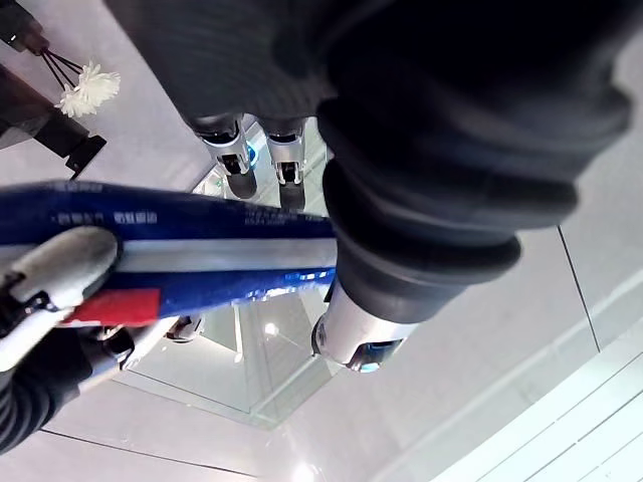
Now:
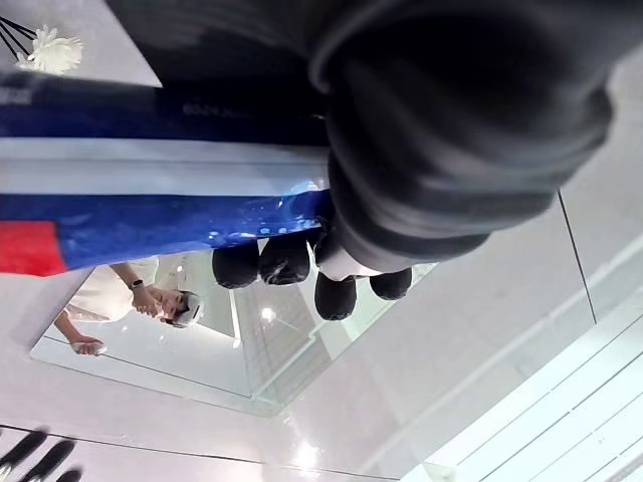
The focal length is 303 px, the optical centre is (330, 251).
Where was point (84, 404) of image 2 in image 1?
[93, 405]
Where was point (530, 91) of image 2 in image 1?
on the gripper
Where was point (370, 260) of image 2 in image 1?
moved
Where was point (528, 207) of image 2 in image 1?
on the gripper
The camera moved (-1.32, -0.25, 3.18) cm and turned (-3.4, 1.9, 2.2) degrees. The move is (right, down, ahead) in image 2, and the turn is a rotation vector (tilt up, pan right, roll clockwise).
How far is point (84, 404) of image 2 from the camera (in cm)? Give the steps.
Same point in image 1: (93, 405)
Lens distortion: small
Without the rotation = (93, 405) rotated by (3.4, -1.9, -2.2) degrees = (89, 396)
Shift in y = 396 - 404 = -8 px, too small to triangulate
Depth by eye ≈ 69.5 cm
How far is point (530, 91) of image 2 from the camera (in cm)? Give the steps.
Same point in image 1: it moves with the camera, so can't triangulate
Depth by eye ≈ 5.4 cm
